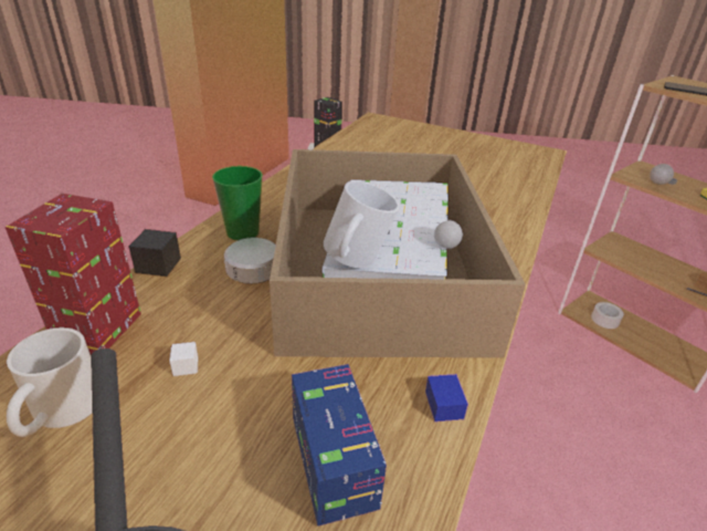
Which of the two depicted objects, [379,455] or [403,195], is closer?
[379,455]

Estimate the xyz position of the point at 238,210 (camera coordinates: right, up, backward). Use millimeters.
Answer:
(-189, 90, -818)

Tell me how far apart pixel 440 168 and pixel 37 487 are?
0.749 meters

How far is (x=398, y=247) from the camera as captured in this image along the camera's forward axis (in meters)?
0.724

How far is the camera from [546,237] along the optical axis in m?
2.492

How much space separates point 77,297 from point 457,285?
43.6 cm

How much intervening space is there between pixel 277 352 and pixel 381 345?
0.433ft

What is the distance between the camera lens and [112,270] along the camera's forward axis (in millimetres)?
614

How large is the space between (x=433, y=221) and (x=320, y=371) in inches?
13.58

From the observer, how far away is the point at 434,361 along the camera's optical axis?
2.106ft

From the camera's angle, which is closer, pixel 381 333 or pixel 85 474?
pixel 85 474

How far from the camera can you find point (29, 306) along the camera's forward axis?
6.198 feet

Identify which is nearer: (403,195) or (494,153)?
(403,195)

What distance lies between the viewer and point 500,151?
1.269m

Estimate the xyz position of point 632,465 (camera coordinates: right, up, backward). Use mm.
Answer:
(811, -579, -1432)

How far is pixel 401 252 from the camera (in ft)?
2.339

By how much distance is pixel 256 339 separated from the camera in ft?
2.172
